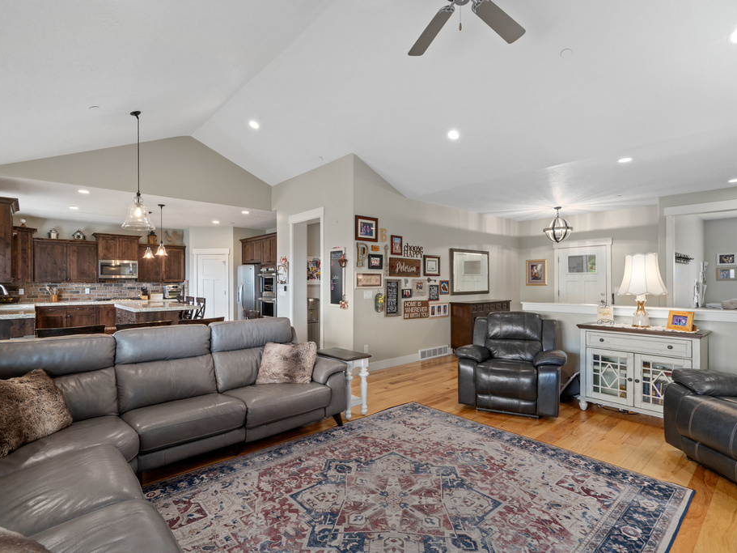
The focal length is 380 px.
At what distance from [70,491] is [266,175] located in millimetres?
5735

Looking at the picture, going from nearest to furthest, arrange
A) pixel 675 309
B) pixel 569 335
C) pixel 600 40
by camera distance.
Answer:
pixel 600 40
pixel 675 309
pixel 569 335

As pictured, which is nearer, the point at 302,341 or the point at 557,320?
the point at 557,320

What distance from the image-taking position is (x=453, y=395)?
4311mm

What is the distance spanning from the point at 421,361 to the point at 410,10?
462 cm

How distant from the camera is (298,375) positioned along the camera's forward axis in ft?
10.9

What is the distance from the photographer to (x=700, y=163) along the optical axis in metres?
4.36

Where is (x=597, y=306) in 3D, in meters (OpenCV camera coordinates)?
(2.44, 0.32, 4.09)

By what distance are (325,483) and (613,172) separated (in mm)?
4834

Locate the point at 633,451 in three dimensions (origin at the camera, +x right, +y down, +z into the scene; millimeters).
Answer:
(2001, 1317, 2885)

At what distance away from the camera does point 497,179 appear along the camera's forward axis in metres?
5.11

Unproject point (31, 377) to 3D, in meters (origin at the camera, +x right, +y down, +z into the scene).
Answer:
(-2.05, 0.62, 2.35)

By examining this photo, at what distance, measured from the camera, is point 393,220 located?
579cm

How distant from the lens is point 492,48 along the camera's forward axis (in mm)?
3199

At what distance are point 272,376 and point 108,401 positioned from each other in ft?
3.84

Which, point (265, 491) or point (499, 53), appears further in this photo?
point (499, 53)

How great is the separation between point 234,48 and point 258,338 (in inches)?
104

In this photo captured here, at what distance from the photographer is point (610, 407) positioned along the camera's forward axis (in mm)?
3789

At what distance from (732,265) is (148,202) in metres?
10.7

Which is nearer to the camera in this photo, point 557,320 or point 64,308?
point 557,320

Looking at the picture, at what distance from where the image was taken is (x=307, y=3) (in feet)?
10.0

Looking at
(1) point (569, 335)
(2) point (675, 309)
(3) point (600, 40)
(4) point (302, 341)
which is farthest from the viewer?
(4) point (302, 341)

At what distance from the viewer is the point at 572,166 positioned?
4568 millimetres
